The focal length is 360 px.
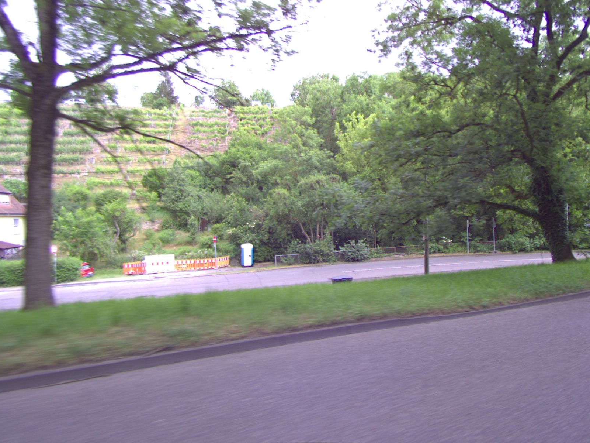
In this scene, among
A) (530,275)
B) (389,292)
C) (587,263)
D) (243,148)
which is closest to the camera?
(389,292)

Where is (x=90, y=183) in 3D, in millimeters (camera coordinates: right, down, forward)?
(-27287, -4900, 50605)

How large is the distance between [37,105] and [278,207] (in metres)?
23.7

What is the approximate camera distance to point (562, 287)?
7824mm

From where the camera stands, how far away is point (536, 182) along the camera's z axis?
1349cm

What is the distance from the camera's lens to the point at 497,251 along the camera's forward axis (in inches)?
1166

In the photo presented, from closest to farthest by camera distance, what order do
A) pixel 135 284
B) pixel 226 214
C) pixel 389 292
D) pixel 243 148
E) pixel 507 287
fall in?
pixel 389 292
pixel 507 287
pixel 135 284
pixel 226 214
pixel 243 148

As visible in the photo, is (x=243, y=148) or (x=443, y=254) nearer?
(x=443, y=254)

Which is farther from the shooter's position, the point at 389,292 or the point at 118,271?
the point at 118,271

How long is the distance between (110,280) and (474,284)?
89.7ft

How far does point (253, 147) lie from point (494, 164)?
2083 inches

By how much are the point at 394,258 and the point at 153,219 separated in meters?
33.5

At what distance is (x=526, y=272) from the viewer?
851cm

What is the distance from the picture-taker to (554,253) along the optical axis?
13148 mm

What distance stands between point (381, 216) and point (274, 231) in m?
26.5

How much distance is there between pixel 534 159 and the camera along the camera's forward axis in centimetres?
1221

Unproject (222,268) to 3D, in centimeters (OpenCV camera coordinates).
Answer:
(-603, 382, 3090)

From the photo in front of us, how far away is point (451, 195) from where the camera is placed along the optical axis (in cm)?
923

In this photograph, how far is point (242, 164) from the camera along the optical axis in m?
51.1

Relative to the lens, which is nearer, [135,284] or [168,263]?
[135,284]

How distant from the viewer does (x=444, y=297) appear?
6.33 m

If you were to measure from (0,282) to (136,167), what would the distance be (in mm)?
34938

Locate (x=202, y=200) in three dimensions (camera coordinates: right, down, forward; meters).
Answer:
(-12.07, -2.65, 48.72)
